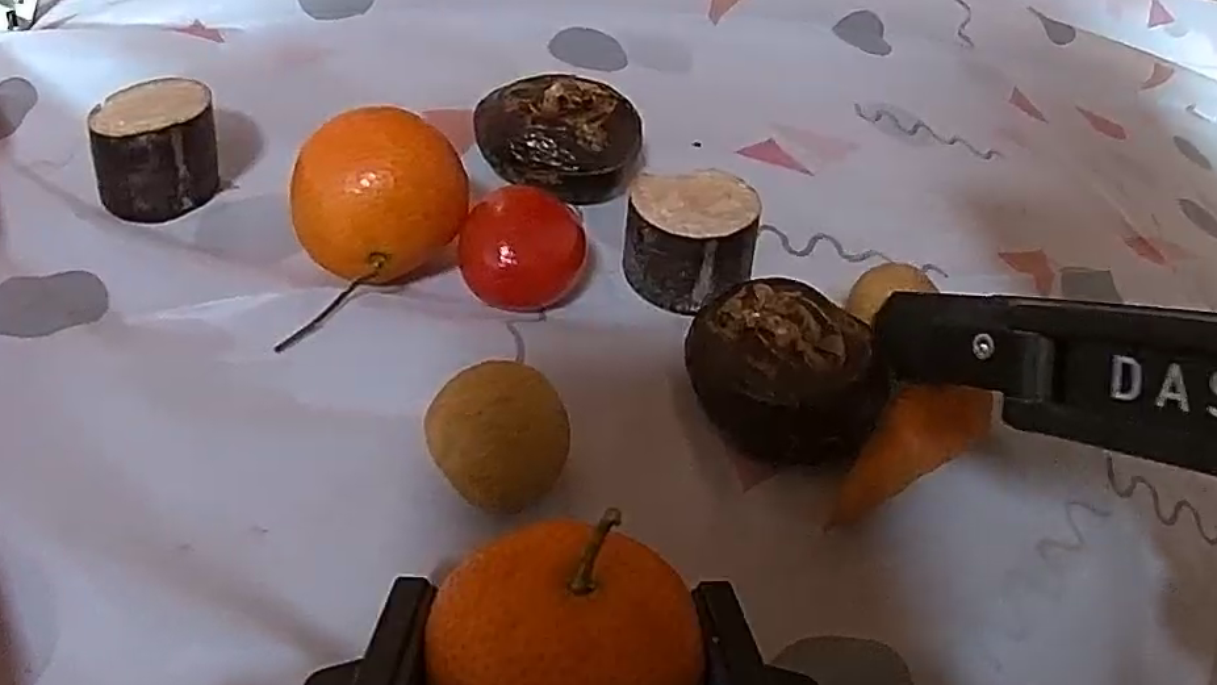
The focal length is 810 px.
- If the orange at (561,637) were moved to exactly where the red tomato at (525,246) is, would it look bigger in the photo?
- no
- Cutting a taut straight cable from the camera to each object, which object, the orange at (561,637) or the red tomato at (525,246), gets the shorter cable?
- the orange
